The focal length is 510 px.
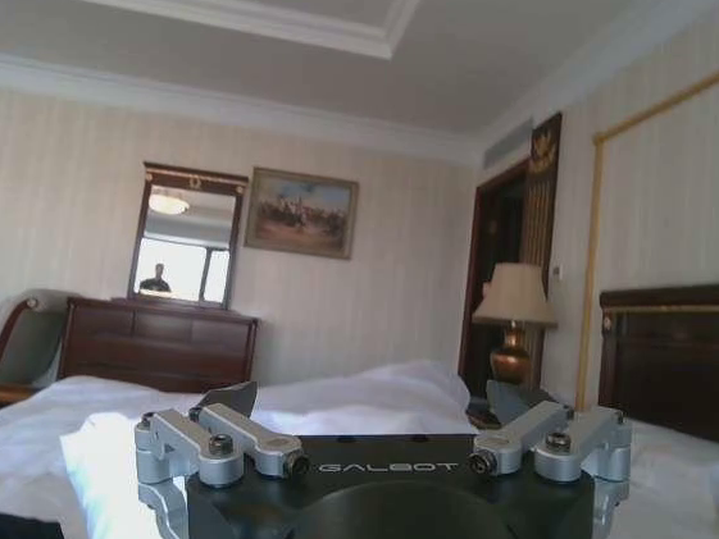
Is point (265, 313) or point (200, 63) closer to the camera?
point (200, 63)

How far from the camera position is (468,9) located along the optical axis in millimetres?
2487

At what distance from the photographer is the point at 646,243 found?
6.902 feet

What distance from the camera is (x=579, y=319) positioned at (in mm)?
2468

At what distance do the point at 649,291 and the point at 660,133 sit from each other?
26.58 inches

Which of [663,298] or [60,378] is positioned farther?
[60,378]

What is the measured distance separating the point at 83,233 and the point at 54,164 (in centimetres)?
52.2

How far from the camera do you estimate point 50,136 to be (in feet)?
11.27

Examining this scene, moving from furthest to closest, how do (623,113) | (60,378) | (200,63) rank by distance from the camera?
(200,63) > (60,378) > (623,113)

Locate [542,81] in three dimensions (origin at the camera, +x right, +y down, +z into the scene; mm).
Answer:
(1096, -1130, 3060)

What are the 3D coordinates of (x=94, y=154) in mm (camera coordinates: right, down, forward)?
(-1862, -810, 3484)

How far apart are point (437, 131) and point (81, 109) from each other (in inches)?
102.60

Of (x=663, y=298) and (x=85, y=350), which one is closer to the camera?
(x=663, y=298)

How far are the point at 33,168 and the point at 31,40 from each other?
818mm

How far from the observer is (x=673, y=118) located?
206.8 cm

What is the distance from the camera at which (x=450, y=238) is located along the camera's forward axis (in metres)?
3.94

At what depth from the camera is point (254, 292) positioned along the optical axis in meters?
3.63

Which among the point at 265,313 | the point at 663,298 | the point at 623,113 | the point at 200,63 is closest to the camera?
the point at 663,298

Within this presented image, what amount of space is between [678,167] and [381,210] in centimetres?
215.5

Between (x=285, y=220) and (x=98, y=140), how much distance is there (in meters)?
1.42

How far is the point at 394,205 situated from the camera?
12.737 feet

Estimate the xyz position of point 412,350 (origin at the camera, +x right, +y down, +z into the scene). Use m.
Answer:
(0.392, 0.608, 3.809)

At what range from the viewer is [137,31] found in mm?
2907
